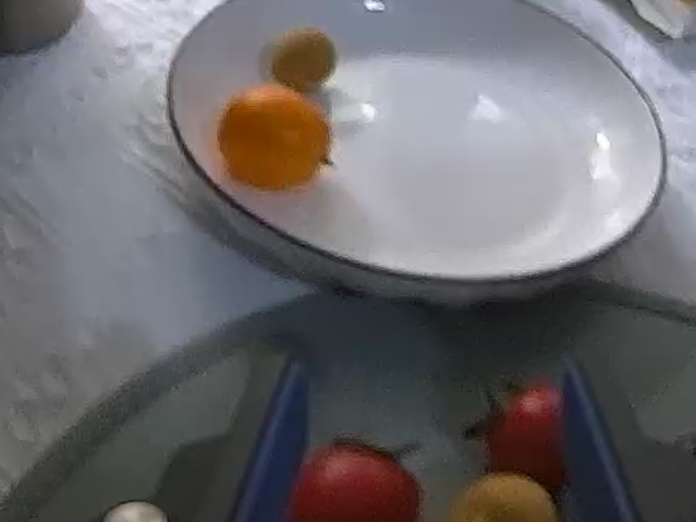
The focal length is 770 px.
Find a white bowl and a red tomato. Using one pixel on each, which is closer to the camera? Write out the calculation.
White bowl: pixel (497, 158), depth ≈ 28.4 cm
Red tomato: pixel (352, 511), depth ≈ 15.3 cm
Comparison: 15.3 < 28.4
Closer: red tomato
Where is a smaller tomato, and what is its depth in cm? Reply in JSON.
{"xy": [526, 429], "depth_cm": 17.7}
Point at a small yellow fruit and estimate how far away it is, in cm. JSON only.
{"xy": [301, 57], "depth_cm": 28.3}
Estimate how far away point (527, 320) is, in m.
0.233
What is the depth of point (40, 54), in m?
0.286
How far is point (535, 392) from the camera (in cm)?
18.4
